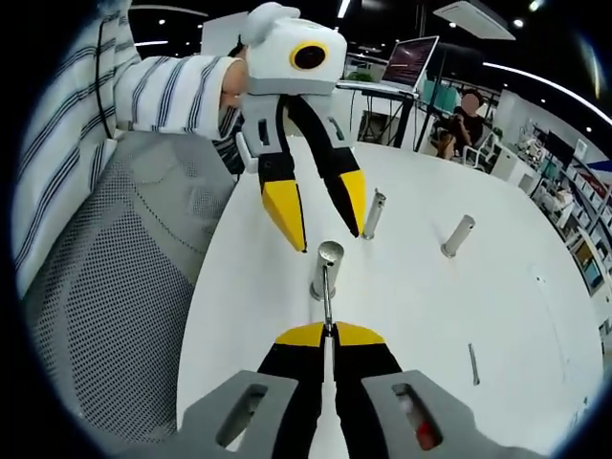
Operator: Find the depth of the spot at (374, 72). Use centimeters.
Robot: 344.2 centimeters
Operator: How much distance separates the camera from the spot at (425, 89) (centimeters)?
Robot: 127.9 centimeters
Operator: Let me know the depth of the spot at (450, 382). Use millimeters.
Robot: 125 millimeters
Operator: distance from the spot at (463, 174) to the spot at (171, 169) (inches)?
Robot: 28.2 inches
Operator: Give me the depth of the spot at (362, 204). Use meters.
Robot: 0.146 meters
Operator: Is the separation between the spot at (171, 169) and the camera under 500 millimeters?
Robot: Yes
